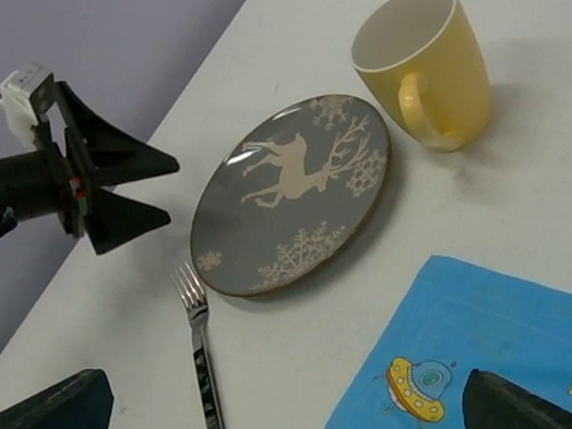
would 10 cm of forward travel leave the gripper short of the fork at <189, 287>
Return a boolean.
true

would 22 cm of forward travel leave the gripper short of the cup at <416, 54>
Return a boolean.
true

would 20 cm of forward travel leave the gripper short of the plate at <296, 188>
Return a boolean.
true

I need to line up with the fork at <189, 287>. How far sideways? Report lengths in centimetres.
9.3 cm to the left

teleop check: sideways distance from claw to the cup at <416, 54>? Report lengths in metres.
0.084 m to the right

